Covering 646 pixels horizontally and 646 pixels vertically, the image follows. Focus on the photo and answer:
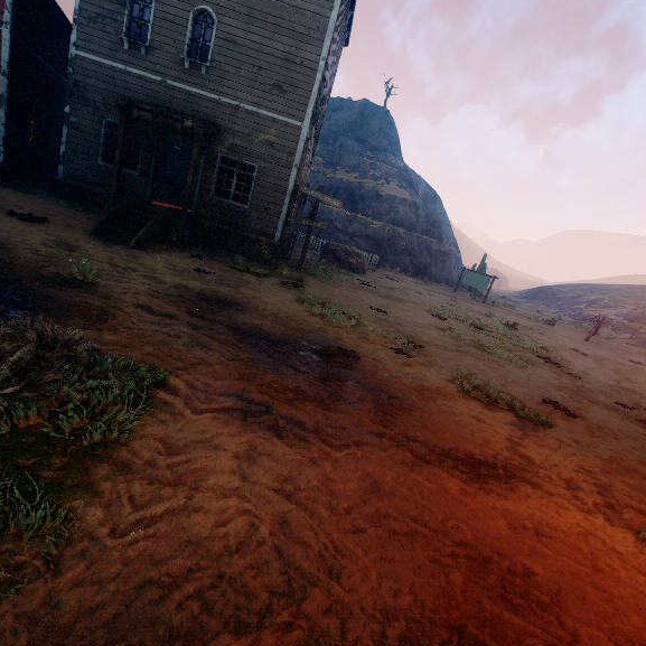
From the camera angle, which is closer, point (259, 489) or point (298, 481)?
point (259, 489)

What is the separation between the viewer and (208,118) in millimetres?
12199

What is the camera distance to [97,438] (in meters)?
2.66

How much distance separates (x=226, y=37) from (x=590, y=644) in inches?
607

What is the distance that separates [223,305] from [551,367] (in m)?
10.1

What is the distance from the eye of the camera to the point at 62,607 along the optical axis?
5.40ft

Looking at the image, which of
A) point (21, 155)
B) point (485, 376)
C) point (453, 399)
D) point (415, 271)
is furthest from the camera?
point (415, 271)

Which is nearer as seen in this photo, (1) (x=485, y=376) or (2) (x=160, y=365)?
(2) (x=160, y=365)

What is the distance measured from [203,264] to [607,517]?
9912 millimetres

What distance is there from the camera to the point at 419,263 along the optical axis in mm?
31711

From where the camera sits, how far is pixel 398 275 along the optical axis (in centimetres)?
2648

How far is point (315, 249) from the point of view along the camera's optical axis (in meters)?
27.4

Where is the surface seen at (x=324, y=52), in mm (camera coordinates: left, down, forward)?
(-24, -8830, 11755)

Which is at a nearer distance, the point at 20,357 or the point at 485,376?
the point at 20,357

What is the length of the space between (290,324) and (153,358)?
11.2ft

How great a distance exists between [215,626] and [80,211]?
517 inches

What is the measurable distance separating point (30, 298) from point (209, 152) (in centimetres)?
962

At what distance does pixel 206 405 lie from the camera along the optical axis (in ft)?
11.7

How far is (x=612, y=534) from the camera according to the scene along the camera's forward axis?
3.57 m

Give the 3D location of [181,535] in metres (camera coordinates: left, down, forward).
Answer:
(0.88, 1.32, 2.19)

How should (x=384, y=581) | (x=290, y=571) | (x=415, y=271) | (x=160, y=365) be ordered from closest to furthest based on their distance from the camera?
(x=290, y=571), (x=384, y=581), (x=160, y=365), (x=415, y=271)

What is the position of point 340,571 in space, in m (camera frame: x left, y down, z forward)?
(-0.11, 1.59, 2.28)

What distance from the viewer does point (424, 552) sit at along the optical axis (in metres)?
2.64
